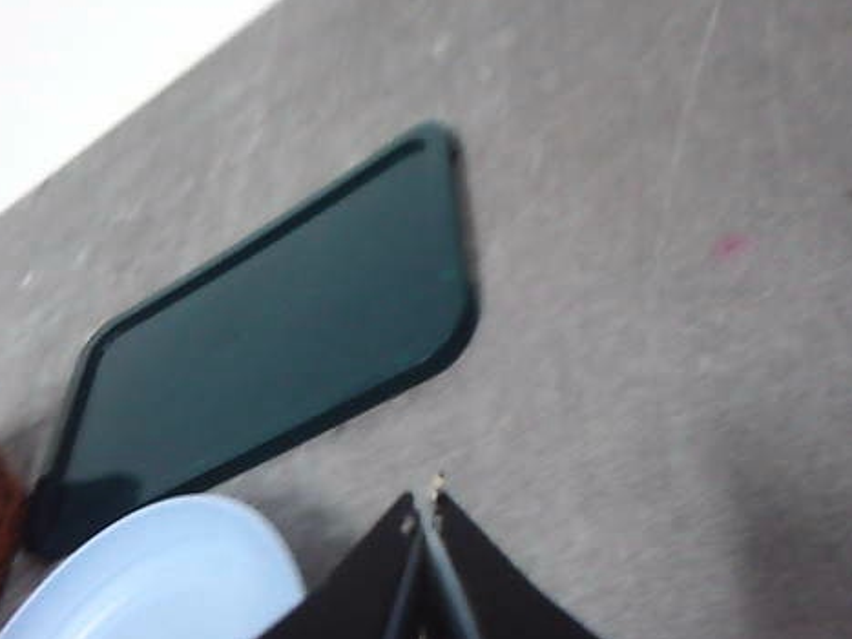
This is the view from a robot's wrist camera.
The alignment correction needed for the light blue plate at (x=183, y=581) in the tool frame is 9.3 cm left and 12.4 cm down.
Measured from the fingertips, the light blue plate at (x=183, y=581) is 22.4 cm away.
